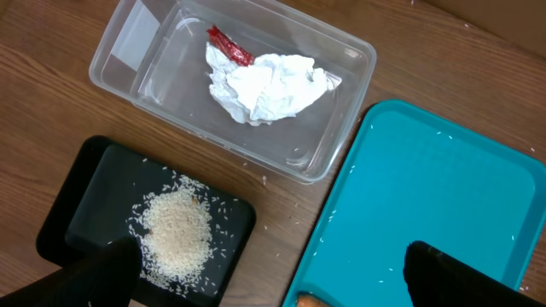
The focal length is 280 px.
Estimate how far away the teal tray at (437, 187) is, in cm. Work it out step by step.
Physical size ~ 30.0 cm
Opposite edges: (329, 197), (520, 280)
Size in the image = sqrt((520 - 329)**2 + (280 - 197)**2) = 208 px
Distance = focal length * physical size / size in the image = 280 * 30.0 / 208 = 40.4 cm
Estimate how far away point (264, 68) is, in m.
0.389
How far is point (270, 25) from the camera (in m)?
0.396
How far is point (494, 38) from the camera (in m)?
0.443
